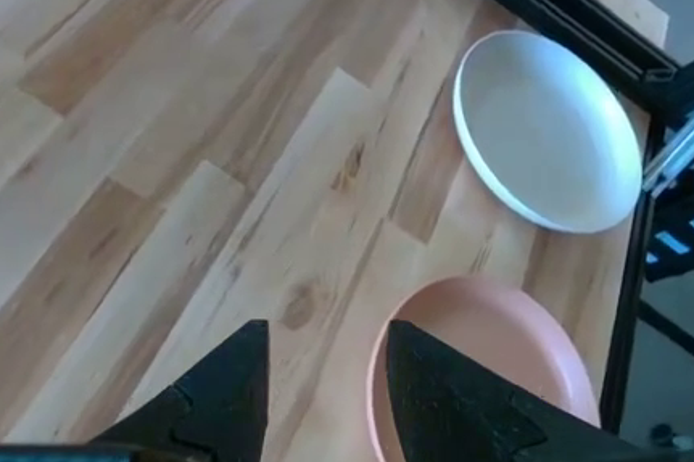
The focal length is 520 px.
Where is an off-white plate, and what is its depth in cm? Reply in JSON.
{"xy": [543, 123], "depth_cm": 50.1}
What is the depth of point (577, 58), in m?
0.51
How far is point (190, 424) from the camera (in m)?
0.06
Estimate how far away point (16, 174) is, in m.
0.32
